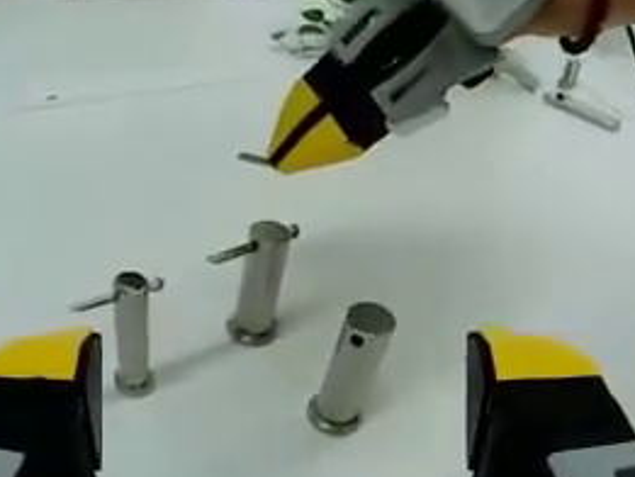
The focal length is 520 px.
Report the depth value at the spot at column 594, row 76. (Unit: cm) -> 117.6 cm
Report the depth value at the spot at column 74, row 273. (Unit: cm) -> 27.1 cm
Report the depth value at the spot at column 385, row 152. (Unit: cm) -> 51.1 cm
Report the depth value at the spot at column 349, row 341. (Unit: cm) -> 19.8 cm
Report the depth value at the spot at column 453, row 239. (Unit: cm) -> 38.9 cm
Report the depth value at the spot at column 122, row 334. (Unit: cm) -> 19.8 cm
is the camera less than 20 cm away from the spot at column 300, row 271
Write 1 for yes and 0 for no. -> 0
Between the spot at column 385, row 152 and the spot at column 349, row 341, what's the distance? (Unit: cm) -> 34.2 cm
